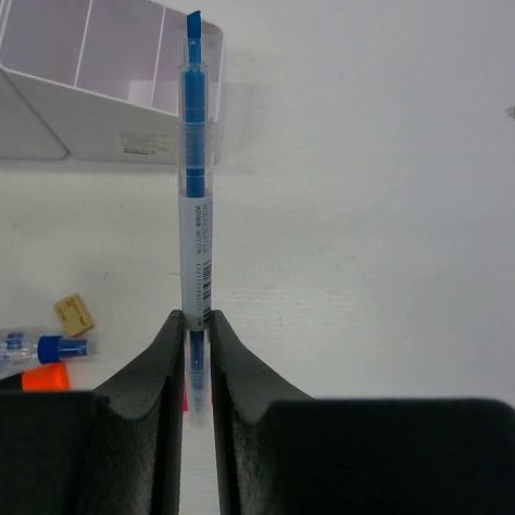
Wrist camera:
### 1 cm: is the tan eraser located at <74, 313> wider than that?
yes

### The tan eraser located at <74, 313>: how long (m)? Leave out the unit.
0.035

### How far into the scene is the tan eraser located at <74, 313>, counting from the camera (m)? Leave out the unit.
0.359

